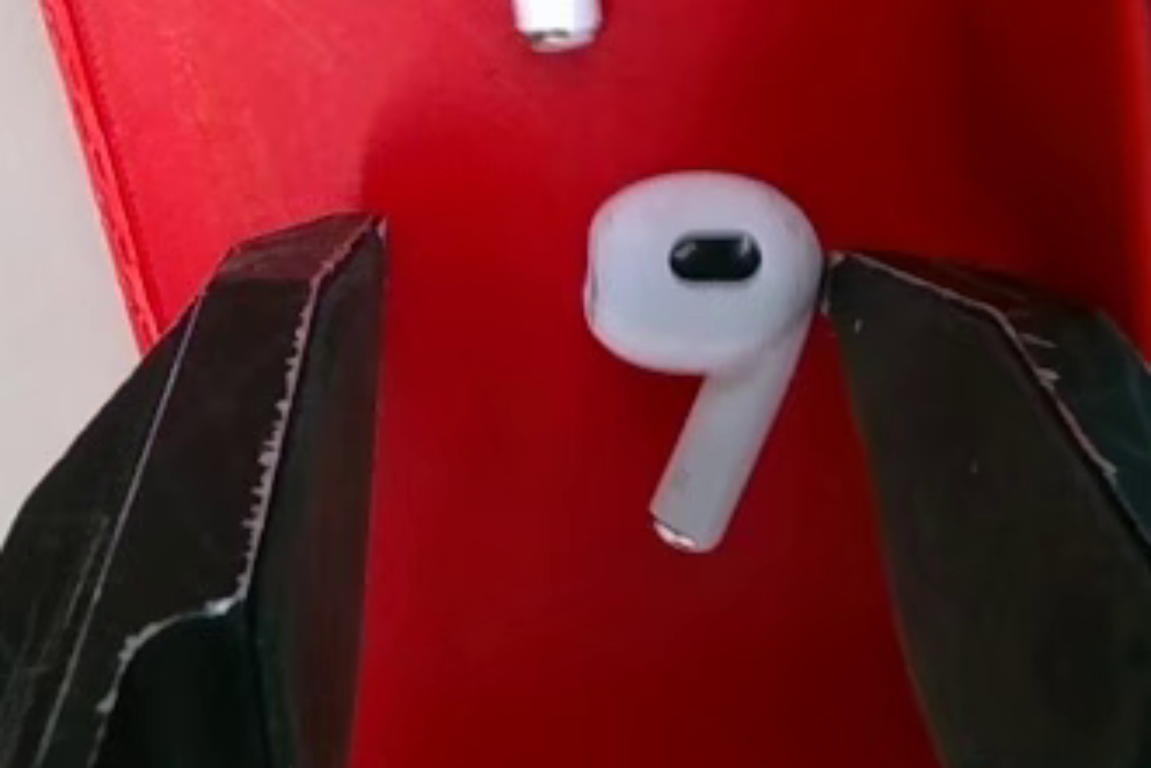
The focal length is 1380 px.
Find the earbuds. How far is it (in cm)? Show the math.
Pixel: (704, 331)
Opposite edges: (704, 172), (704, 550)
Apparent size = 550 − 172 = 378 px
True size ≈ 2.9 cm
Distance from the camera = focal length × true size ÷ apparent size = 1380 × 2.9 ÷ 378 = 10.6 cm
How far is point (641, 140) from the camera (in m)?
0.10
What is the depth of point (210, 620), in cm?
6.1
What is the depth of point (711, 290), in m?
0.10
